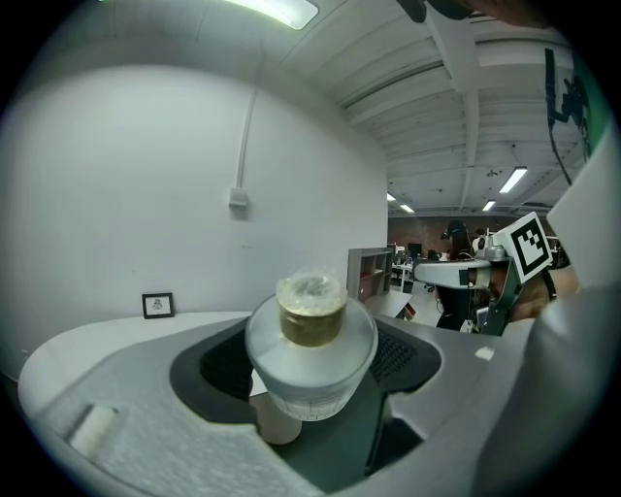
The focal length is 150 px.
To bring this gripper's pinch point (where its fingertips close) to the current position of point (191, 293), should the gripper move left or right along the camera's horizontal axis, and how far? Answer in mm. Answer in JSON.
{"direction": "left", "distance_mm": 607}

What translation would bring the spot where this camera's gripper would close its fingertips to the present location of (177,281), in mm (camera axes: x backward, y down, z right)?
(-442, 113, -656)

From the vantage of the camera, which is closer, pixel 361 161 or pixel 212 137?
pixel 212 137

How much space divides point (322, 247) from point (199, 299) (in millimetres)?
895

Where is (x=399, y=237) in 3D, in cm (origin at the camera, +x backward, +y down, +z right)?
(-572.3, -40.4, 378.3)

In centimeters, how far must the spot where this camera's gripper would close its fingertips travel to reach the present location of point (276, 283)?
85.1

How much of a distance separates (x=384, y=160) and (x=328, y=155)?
141.8 centimetres

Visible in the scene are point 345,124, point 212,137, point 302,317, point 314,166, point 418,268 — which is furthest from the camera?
point 345,124

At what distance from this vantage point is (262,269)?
84.6cm

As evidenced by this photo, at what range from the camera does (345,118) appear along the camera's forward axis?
129.6 centimetres

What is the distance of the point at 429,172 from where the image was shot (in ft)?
7.906

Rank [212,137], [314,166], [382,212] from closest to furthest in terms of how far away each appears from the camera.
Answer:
1. [212,137]
2. [314,166]
3. [382,212]

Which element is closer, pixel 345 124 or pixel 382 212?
pixel 345 124

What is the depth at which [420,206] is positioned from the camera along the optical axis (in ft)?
16.262

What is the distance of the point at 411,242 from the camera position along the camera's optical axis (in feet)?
17.854

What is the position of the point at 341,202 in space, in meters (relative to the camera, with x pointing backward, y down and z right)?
(-1.275, -0.401, 0.270)

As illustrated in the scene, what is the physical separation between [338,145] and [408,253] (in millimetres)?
3971

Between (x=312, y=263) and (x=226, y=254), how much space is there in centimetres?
60.8

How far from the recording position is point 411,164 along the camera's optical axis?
91.10 inches

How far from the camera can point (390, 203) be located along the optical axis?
4.705 metres

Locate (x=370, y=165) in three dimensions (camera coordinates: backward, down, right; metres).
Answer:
(-1.634, -1.026, 0.744)

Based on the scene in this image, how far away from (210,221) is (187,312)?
479 millimetres

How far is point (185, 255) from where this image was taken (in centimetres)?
57.8

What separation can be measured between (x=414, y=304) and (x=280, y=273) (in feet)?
11.072

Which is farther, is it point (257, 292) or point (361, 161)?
point (361, 161)

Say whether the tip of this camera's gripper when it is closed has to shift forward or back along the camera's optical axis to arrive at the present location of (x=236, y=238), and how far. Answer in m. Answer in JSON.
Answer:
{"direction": "forward", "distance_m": 0.627}

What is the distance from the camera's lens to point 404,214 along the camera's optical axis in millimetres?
5251
